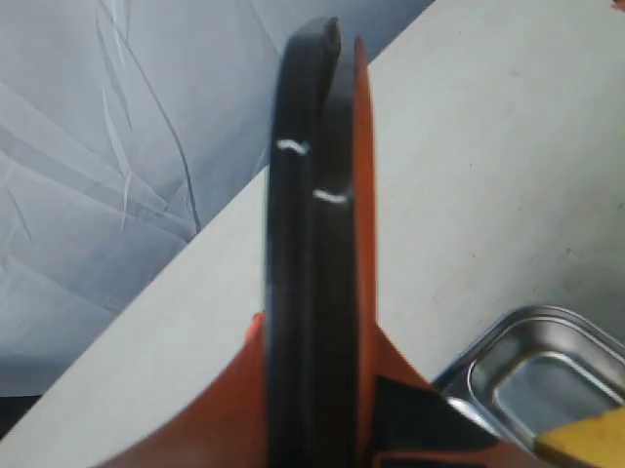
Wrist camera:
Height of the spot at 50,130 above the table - 166 millimetres.
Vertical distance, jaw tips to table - 288 millimetres.
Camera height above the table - 395 millimetres.
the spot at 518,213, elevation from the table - 0 millimetres.
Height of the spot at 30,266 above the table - 68 millimetres.
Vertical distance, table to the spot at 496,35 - 0 millimetres.
